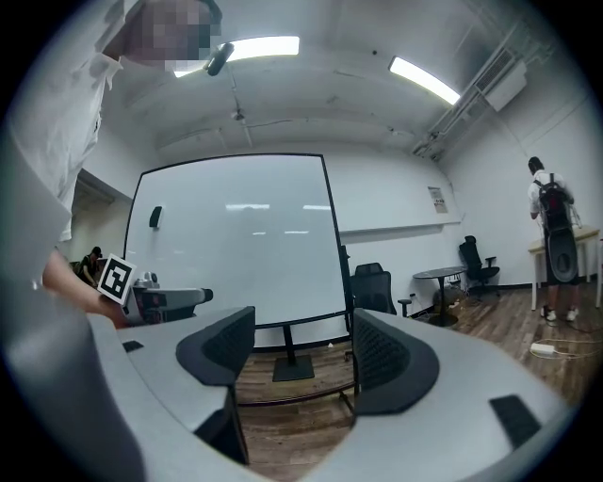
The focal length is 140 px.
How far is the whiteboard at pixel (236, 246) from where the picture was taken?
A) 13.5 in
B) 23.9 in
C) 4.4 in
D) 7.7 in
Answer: B) 23.9 in
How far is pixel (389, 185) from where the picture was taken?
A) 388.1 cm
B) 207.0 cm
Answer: B) 207.0 cm
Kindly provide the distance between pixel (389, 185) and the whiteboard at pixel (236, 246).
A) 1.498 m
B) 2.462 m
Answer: B) 2.462 m
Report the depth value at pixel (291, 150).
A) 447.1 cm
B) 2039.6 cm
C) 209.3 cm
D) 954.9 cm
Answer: C) 209.3 cm
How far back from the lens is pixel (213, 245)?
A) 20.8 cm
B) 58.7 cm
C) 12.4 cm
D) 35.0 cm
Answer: B) 58.7 cm
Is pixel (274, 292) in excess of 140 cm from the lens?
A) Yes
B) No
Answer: B) No
